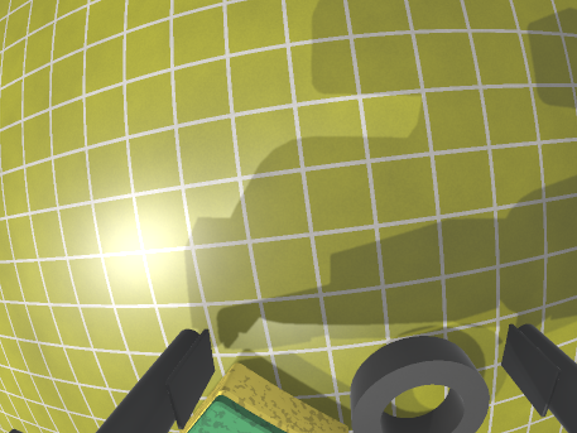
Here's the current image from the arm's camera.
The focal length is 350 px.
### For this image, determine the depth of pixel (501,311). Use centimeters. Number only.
11.5

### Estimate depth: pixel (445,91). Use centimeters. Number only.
10.7

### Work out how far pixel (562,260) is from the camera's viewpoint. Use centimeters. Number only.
10.8

